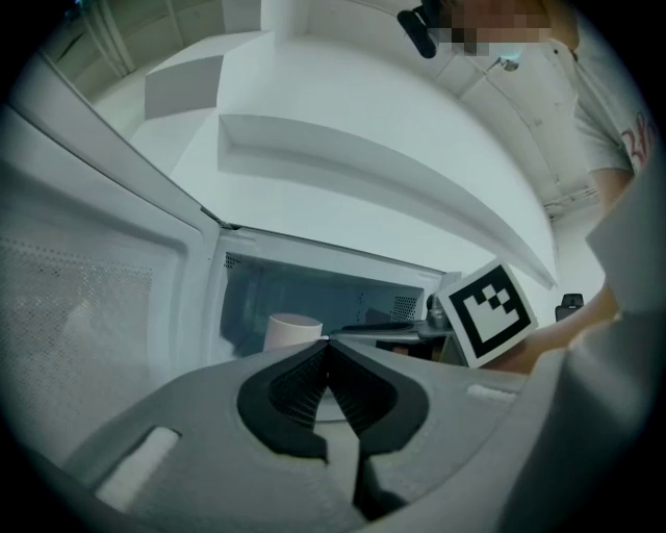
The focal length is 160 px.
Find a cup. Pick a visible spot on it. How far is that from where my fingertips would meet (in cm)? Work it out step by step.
Where the fingertips would meet: pixel (341, 335), depth ~ 11.0 cm
Cup: pixel (295, 331), depth ~ 20.5 cm
Forward = object depth - fingertip depth = 20.5 - 11.0 = 9.5 cm
Right of the fingertips ~ -5.8 cm
Down from the fingertips ~ 4.1 cm
Distance = sqrt(forward**2 + right**2 + down**2) = sqrt(9.5**2 + (-5.8)**2 + 4.1**2) = 11.9 cm
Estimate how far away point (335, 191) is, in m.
0.590
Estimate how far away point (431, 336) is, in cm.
10.8
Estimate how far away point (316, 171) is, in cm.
58.3
